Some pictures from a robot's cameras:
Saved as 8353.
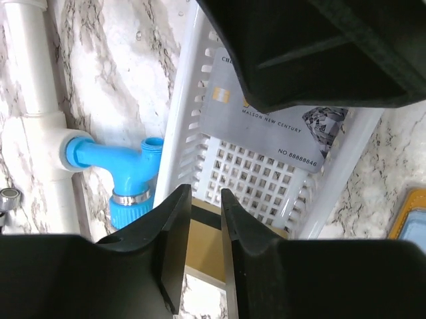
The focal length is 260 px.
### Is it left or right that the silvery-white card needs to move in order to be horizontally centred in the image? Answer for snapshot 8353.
left

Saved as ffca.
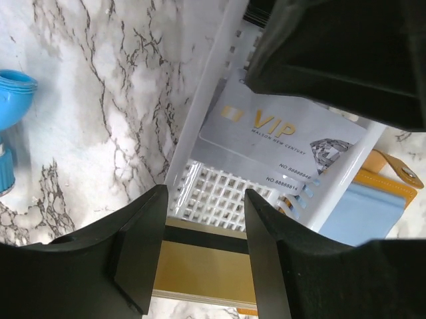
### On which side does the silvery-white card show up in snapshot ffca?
right

